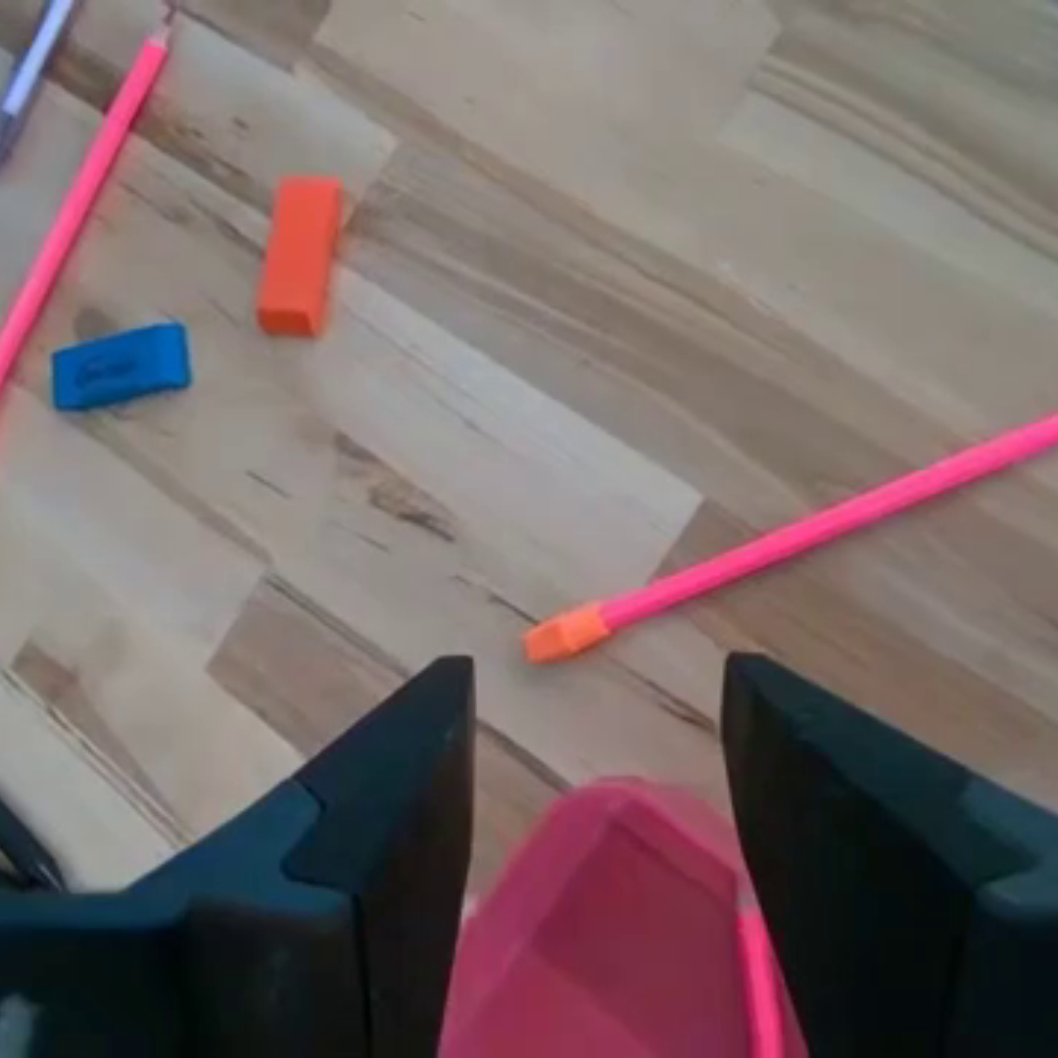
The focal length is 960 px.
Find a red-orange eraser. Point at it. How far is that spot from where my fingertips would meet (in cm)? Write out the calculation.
Where the fingertips would meet: pixel (615, 693), depth ≈ 10.9 cm
Red-orange eraser: pixel (298, 265), depth ≈ 30.3 cm
Forward = object depth - fingertip depth = 30.3 - 10.9 = 19.4 cm
Right of the fingertips ≈ -8.2 cm
Down from the fingertips ≈ -10.3 cm
Total distance = √(forward² + right² + down²) = √(19.4² + (-8.2)² + (-10.3)²) = 23.4 cm
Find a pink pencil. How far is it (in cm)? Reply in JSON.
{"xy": [592, 621], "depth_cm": 26.5}
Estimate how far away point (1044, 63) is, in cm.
25.3
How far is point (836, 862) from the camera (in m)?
0.077
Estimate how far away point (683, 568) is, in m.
0.265
